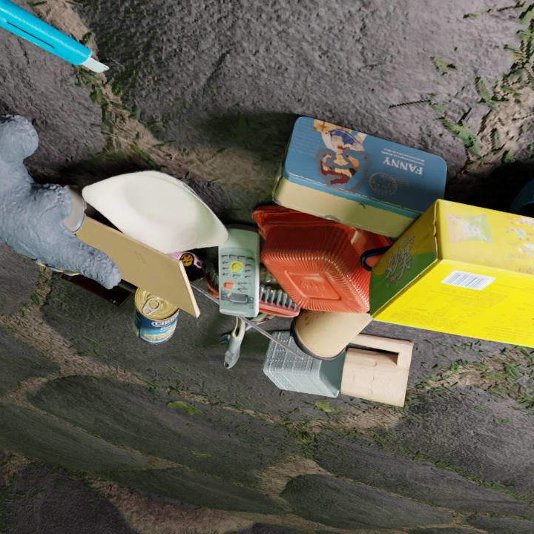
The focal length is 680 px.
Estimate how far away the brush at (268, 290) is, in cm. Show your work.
Edges: (204, 275), (300, 309)
Real size across the view ~ 14.8 cm
Size in pixels = sqrt((300 - 204)**2 + (309 - 275)**2) = 102 px
Distance from the camera = focal length * real size / size in pixels = 680 * 14.8 / 102 = 98.7 cm
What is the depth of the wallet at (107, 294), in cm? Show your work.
Edges: (61, 273), (122, 303)
Real size across the view ~ 11.5 cm
Size in pixels = sqrt((122 - 61)**2 + (303 - 273)**2) = 68 px
Distance from the camera = focal length * real size / size in pixels = 680 * 11.5 / 68 = 115.0 cm
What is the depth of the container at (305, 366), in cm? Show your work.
Edges: (265, 356), (342, 371)
Real size across the view ~ 13.3 cm
Size in pixels = sqrt((342 - 265)**2 + (371 - 356)**2) = 78 px
Distance from the camera = focal length * real size / size in pixels = 680 * 13.3 / 78 = 115.9 cm
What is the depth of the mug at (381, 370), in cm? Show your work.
Edges: (381, 336), (371, 401)
Real size across the view ~ 10.7 cm
Size in pixels = sqrt((381 - 371)**2 + (401 - 336)**2) = 66 px
Distance from the camera = focal length * real size / size in pixels = 680 * 10.7 / 66 = 110.2 cm
